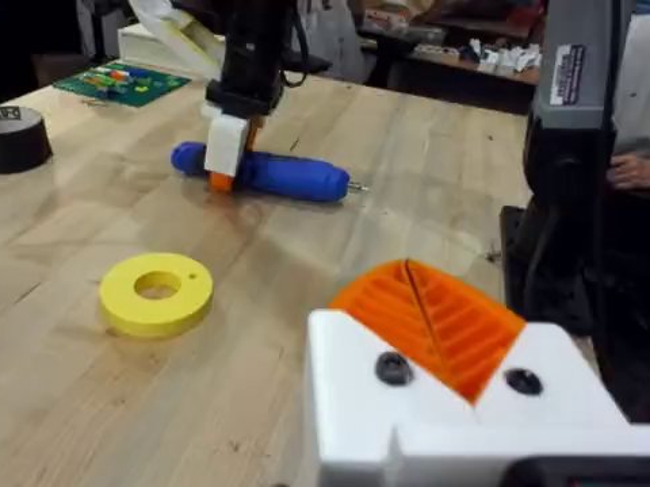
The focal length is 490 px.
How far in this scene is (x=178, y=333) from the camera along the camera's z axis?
1.220ft

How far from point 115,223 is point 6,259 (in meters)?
0.103

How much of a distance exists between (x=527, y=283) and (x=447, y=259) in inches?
3.24

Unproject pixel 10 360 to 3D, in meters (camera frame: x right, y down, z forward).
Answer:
(-0.222, 0.082, 0.330)

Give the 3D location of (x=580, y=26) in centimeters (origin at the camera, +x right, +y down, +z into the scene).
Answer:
(18.8, -16.1, 38.3)

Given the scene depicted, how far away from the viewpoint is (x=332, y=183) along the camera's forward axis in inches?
21.40

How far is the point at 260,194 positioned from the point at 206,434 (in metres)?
0.315

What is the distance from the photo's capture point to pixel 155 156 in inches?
24.17

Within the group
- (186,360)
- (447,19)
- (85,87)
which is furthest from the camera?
(447,19)

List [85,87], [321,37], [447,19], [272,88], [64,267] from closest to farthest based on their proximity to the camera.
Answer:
[64,267] → [272,88] → [85,87] → [321,37] → [447,19]

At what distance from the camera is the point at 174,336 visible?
1.215 ft

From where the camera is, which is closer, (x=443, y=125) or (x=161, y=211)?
(x=161, y=211)

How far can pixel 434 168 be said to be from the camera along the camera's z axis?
2.257 feet

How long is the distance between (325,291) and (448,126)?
0.499 meters

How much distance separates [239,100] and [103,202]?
0.592 feet

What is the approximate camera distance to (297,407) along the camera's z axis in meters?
0.335

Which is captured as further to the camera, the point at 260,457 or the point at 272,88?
the point at 272,88

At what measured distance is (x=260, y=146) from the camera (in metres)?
0.677

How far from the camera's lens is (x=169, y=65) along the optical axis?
2.968 feet

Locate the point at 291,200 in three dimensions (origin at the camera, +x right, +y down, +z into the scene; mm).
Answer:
(-39, -49, 565)

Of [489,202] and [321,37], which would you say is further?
[321,37]

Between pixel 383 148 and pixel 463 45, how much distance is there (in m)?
1.294

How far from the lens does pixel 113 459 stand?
0.932ft
